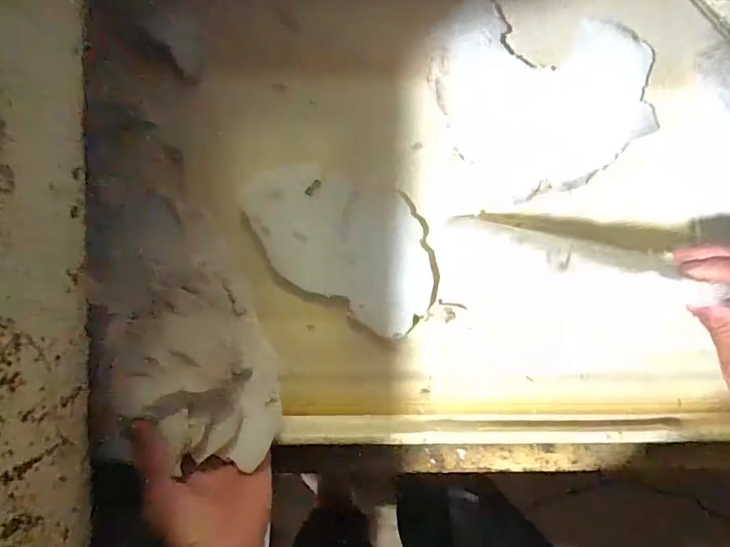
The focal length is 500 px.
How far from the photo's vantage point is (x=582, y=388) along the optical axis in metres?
0.43

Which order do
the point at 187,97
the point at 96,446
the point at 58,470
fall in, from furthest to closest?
the point at 187,97 > the point at 96,446 > the point at 58,470

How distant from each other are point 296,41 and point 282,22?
0.02m

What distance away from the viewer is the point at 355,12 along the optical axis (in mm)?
441

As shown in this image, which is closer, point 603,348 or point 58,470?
point 58,470

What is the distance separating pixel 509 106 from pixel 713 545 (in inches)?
16.45

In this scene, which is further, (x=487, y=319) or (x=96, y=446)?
(x=487, y=319)

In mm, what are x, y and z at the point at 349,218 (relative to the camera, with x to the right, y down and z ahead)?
(-13, -46, 421)

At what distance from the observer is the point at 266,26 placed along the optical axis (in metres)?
0.42

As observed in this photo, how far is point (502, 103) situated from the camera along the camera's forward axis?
0.42m

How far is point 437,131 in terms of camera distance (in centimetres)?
41.6

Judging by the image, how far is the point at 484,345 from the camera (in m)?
0.44

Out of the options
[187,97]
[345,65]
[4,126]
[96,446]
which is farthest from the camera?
[345,65]

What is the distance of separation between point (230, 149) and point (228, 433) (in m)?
0.24

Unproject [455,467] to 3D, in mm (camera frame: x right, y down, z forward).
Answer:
(82, 176, 455)

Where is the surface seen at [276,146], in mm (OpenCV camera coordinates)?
(-80, -115, 454)

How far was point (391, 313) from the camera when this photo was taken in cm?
42.1

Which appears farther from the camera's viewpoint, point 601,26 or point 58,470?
point 601,26

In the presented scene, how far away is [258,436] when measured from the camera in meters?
0.36

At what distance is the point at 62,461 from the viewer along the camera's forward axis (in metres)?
0.28

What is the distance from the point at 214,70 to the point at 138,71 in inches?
2.36

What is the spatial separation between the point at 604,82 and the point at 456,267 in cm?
19.4

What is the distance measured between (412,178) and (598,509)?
1.280 feet
